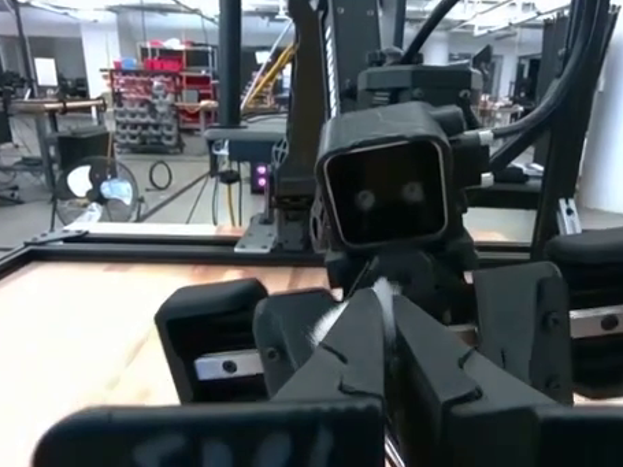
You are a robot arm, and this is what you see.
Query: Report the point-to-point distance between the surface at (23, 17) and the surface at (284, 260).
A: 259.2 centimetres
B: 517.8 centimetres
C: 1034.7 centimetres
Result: B
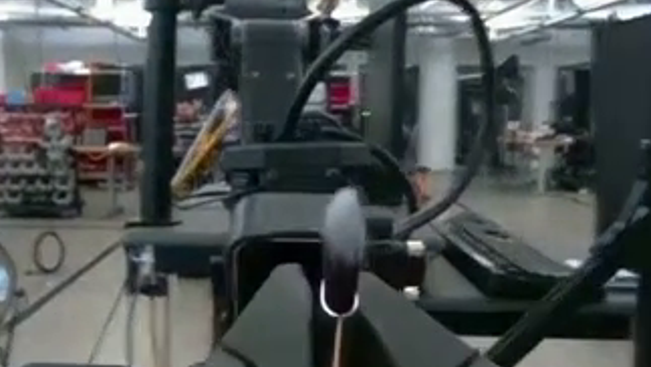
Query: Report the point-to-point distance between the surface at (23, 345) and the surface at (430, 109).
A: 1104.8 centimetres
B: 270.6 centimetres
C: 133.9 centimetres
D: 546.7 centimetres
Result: B
